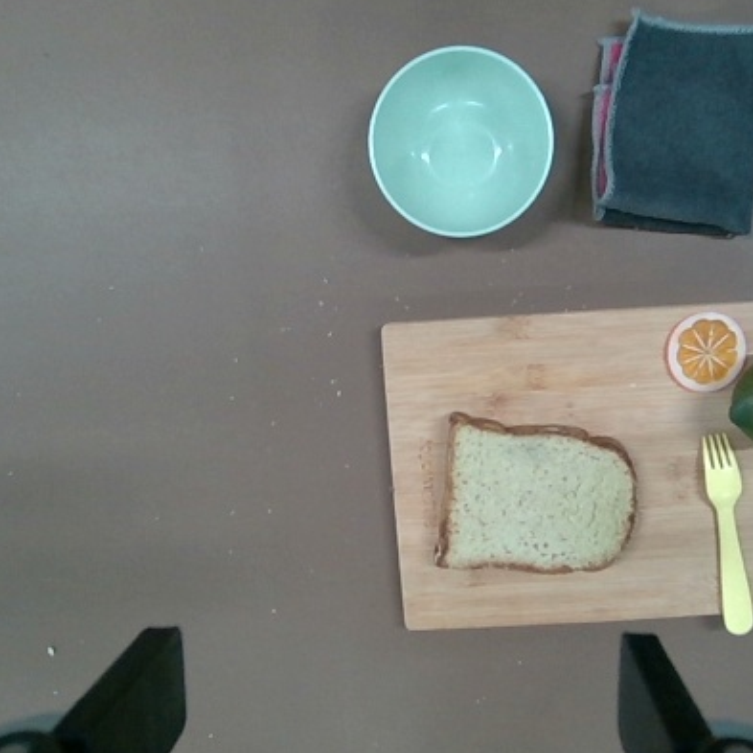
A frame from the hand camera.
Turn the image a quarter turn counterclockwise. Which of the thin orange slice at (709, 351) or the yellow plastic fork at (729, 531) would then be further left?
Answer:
The thin orange slice
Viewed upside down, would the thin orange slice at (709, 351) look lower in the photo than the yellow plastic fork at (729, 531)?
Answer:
Yes
